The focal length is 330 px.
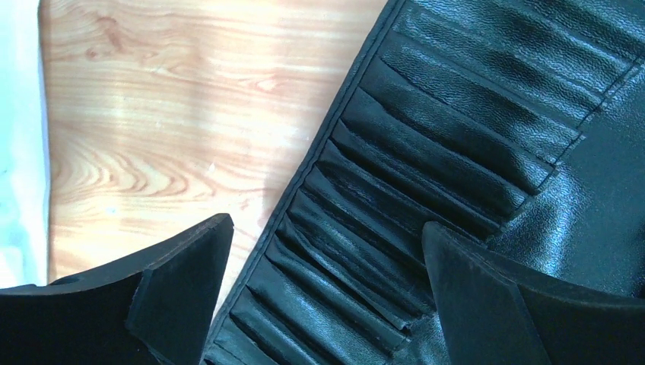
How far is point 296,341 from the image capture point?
0.181m

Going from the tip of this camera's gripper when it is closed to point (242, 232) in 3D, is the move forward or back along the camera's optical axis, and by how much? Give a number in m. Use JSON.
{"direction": "forward", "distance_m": 0.033}

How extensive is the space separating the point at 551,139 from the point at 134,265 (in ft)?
0.497

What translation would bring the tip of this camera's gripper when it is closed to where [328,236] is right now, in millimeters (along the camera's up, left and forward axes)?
(-7, -1, 14)

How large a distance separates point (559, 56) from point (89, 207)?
0.880ft

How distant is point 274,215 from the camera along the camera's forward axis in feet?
0.572

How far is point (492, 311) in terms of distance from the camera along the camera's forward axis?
85 millimetres

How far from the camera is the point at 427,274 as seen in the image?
0.152 meters

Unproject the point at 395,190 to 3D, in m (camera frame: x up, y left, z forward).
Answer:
(-0.002, -0.031, 0.151)

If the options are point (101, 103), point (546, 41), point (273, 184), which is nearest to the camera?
point (546, 41)

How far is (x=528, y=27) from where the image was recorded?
0.408 feet

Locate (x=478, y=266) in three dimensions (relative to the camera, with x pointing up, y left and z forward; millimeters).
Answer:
(-23, -43, 93)

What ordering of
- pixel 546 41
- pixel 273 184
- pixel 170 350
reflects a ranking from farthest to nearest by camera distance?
pixel 273 184 > pixel 546 41 > pixel 170 350

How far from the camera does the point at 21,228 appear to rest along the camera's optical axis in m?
0.220

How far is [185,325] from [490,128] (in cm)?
13.4

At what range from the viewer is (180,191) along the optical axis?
19.0 centimetres

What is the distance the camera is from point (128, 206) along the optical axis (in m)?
0.203

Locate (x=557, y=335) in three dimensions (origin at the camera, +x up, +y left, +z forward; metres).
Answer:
(-0.028, -0.043, 0.061)

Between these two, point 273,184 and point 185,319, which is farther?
point 273,184

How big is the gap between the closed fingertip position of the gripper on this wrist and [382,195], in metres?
0.030

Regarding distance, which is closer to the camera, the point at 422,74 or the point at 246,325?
the point at 422,74

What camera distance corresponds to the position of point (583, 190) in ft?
0.424

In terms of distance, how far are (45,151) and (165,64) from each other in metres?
0.112

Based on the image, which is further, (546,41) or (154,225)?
(154,225)

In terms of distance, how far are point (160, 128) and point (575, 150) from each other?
20.3cm

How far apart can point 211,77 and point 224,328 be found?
14.4 centimetres

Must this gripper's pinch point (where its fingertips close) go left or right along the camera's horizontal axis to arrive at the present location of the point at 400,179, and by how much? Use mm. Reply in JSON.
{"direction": "right", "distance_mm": 34}
